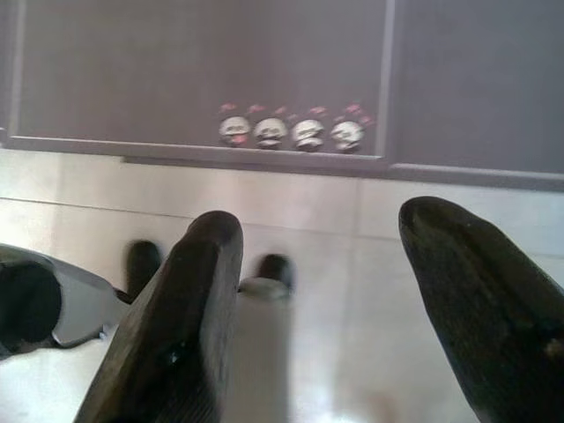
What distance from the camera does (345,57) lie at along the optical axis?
564 mm

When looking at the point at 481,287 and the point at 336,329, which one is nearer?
the point at 481,287

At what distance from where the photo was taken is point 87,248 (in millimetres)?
669

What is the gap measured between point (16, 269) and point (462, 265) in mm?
370

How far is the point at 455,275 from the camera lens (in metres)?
0.073

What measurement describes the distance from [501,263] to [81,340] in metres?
0.444

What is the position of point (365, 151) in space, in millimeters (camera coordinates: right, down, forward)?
(137, -88, 569)

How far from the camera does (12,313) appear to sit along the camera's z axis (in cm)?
30.7

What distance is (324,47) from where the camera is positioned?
569mm

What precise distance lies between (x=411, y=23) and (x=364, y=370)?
57.3 cm

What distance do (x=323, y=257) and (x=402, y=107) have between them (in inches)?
10.78

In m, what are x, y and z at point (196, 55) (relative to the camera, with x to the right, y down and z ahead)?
(-0.147, -0.261, 0.611)

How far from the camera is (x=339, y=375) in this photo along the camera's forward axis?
0.605 m

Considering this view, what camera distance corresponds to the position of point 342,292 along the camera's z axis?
599 millimetres

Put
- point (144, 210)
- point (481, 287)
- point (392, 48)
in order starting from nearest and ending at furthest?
point (481, 287), point (392, 48), point (144, 210)

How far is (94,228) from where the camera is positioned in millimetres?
666

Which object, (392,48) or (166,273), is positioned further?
(392,48)

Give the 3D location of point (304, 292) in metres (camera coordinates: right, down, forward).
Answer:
(0.041, 0.149, 0.608)

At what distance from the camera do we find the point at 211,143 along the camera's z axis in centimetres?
61.5

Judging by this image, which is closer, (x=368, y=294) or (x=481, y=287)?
(x=481, y=287)

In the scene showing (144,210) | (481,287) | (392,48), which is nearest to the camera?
(481,287)

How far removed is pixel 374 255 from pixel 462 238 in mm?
533

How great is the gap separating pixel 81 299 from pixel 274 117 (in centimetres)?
38.5
